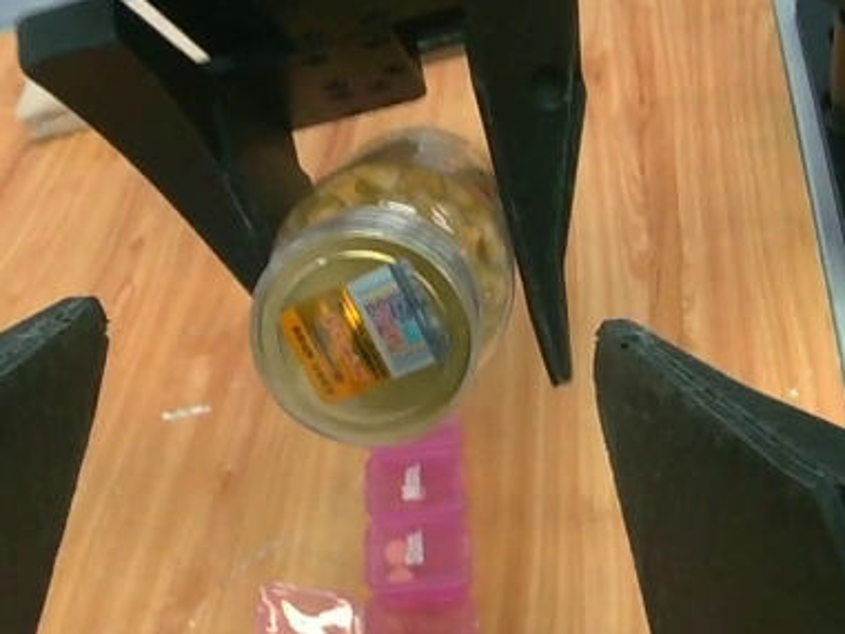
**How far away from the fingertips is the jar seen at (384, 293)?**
1.1 centimeters.

